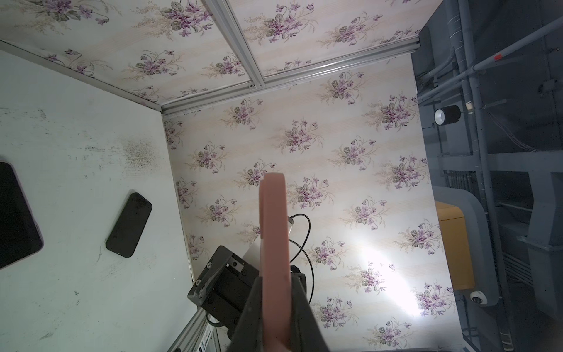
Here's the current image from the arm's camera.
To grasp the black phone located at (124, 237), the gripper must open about 6.8 centimetres.
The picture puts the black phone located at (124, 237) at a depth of 49.7 centimetres.
